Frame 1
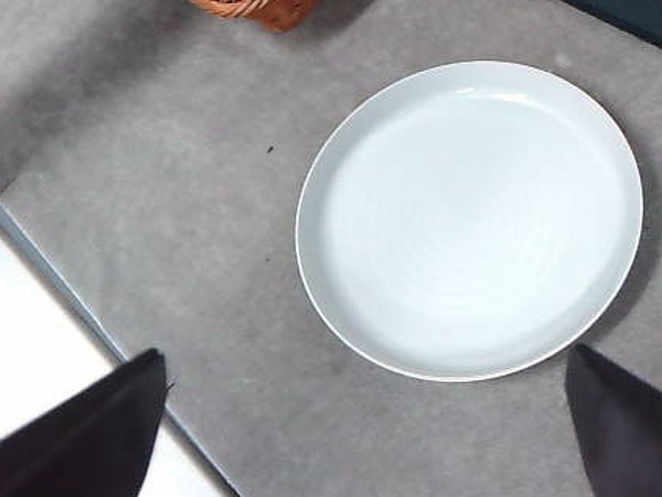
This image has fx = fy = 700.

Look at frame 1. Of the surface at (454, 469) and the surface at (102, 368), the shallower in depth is the surface at (454, 469).
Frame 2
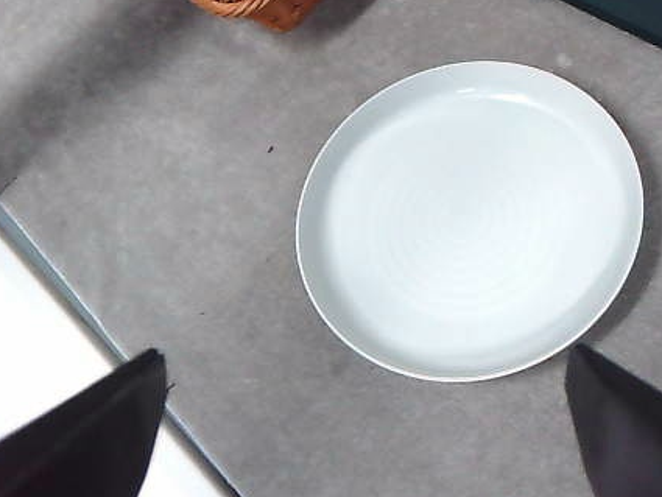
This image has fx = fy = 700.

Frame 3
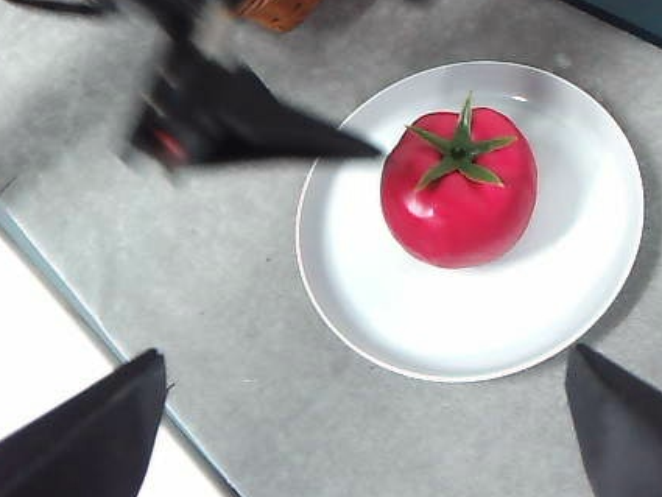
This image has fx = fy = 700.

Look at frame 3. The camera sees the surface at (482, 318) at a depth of 36 cm.
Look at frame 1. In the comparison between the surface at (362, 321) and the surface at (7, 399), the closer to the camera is the surface at (362, 321).
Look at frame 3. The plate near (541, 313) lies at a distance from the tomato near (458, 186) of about 8 cm.
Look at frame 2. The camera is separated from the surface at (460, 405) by 35 cm.
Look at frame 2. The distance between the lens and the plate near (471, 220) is 38 cm.
